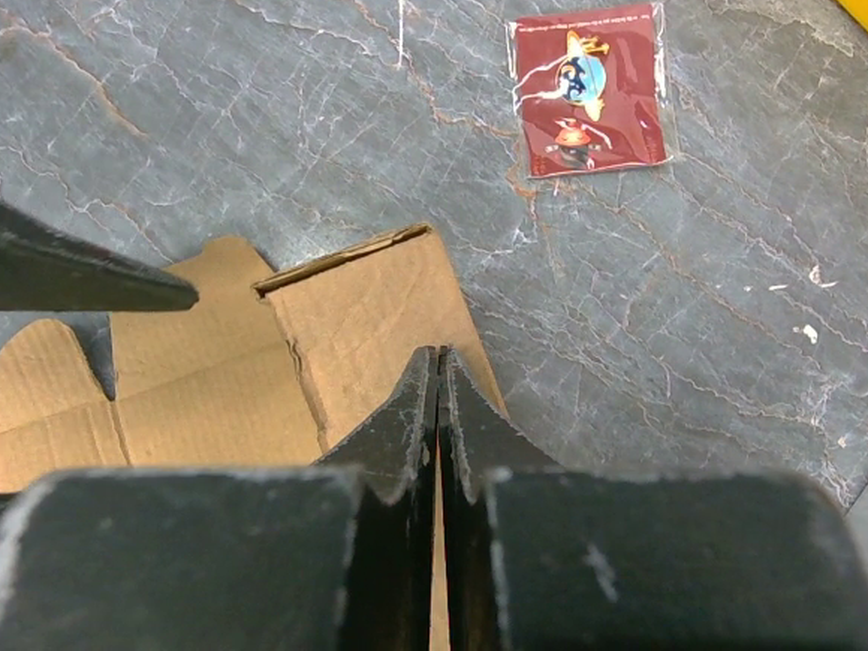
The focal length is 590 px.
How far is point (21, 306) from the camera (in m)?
0.162
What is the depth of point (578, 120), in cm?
25.3
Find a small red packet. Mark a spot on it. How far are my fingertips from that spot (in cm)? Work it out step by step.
Where the fingertips would meet: pixel (436, 364), depth ~ 14.9 cm
Small red packet: pixel (588, 71), depth ~ 25.0 cm
Ahead = object depth - fingertip depth = 25.0 - 14.9 = 10.1 cm
Right of the fingertips ~ 6.4 cm
Down from the fingertips ~ -11.3 cm
Straight-line distance = sqrt(ahead**2 + right**2 + down**2) = sqrt(10.1**2 + 6.4**2 + (-11.3)**2) = 16.5 cm
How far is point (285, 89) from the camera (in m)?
0.257
